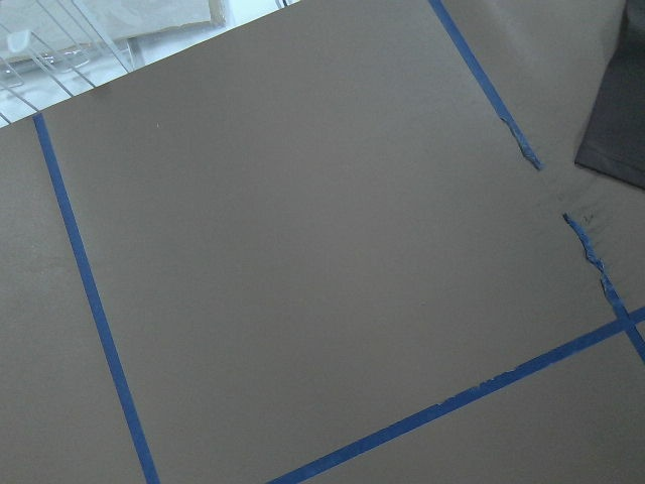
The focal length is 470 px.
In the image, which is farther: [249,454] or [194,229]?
[194,229]

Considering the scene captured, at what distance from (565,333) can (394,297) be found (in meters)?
0.141

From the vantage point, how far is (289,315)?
1.311ft

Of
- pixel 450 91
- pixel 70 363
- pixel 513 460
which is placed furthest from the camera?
pixel 450 91

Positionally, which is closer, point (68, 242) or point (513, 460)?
point (513, 460)

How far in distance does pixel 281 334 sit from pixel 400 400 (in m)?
0.111

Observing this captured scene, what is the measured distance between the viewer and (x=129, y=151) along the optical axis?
1.455 feet

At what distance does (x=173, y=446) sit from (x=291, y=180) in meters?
0.245

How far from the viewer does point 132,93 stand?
18.01 inches

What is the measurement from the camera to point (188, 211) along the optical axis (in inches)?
16.78

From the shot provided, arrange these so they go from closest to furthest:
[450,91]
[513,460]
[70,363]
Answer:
[513,460] → [70,363] → [450,91]

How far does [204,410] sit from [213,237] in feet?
0.483

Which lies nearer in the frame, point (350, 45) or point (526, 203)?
point (526, 203)

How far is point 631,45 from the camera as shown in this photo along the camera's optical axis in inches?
17.20

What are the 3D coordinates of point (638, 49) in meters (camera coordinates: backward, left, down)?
(-0.435, -0.295, -0.182)

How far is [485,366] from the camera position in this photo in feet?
1.248

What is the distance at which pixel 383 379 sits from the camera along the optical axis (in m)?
0.383

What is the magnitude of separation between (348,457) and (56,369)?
0.257 metres

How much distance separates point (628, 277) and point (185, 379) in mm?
379

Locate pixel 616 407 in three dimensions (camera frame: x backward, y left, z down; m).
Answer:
(-0.367, -0.231, 0.128)

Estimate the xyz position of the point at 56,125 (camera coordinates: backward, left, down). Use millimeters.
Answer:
(-454, 258, -116)

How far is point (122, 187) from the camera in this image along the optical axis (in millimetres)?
436

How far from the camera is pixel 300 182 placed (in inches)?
16.79
